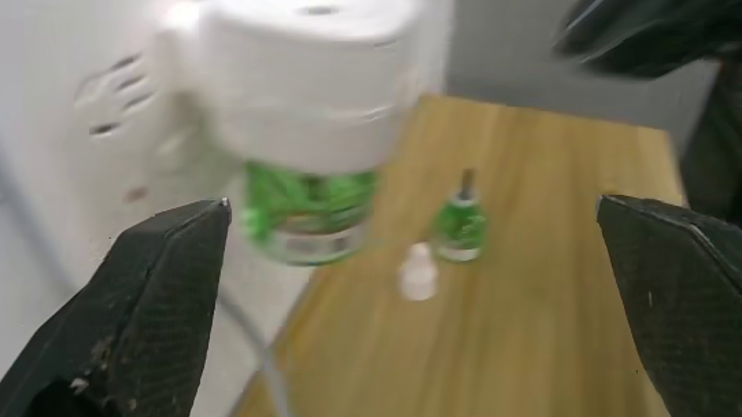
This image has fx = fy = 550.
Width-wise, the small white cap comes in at 1.1 inches.
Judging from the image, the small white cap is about 1.7 inches long.
